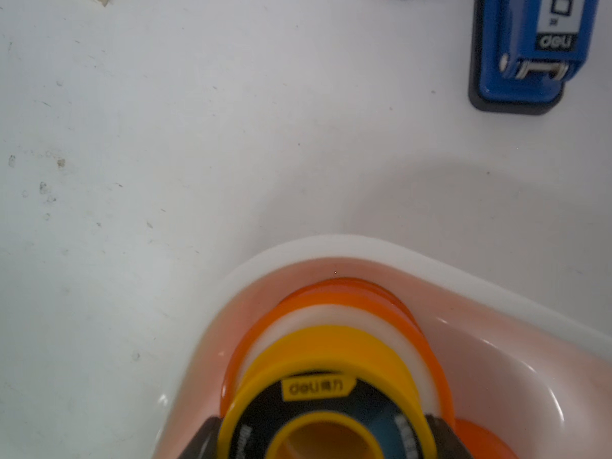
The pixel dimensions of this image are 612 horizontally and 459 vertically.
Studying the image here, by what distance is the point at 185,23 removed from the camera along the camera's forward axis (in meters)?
0.171

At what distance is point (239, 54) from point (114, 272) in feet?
0.379

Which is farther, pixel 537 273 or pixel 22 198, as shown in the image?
pixel 22 198

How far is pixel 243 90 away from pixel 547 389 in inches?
7.15

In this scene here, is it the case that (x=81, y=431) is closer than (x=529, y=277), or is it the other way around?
(x=529, y=277)

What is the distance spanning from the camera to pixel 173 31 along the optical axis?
0.171 meters

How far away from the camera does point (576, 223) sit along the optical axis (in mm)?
142

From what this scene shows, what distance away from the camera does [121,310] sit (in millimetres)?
169

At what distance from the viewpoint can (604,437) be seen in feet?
0.440

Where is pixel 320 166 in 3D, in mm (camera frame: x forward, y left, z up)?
(158, -7, 27)

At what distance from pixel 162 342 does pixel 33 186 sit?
0.099m

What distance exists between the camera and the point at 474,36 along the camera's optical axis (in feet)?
0.493

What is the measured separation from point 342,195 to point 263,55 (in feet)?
0.237

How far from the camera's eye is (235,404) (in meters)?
0.077

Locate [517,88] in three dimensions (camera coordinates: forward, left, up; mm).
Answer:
(139, -87, 54)

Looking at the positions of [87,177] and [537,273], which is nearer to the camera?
[537,273]

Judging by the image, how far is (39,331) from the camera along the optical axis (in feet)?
0.570

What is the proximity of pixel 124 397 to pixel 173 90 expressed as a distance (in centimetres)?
14.1

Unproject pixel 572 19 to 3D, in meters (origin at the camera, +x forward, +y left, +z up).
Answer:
(0.114, -0.090, 0.066)

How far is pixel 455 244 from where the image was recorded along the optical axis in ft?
0.484

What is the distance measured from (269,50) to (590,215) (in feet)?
0.517
